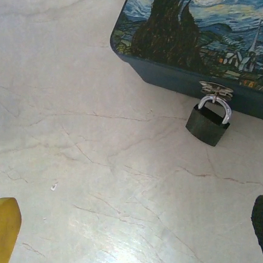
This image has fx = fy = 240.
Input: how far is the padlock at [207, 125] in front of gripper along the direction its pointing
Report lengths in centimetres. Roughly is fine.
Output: 10 cm ahead.
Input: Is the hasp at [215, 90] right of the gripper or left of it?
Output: From what I can see, right.
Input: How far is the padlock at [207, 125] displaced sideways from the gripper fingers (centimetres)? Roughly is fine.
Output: For the padlock at [207, 125]: 6 cm right.
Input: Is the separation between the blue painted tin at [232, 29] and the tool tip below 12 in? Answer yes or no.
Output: yes
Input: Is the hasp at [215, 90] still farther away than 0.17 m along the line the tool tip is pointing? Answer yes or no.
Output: no
